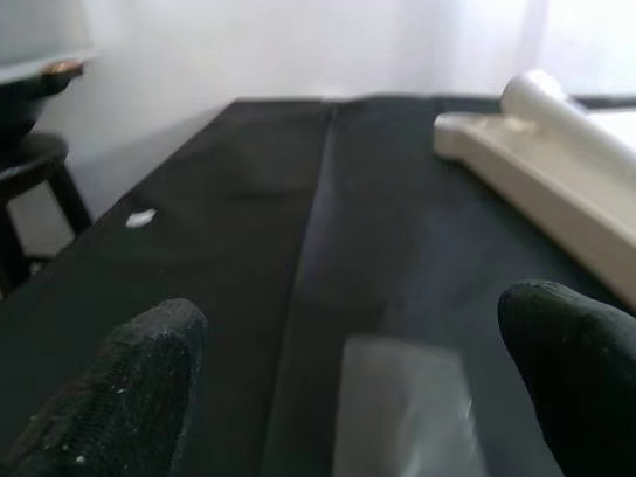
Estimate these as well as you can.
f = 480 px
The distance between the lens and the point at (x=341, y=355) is 25.5cm.
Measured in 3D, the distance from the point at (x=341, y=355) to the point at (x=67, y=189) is 74.1cm.
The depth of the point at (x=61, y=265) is 34.9cm.
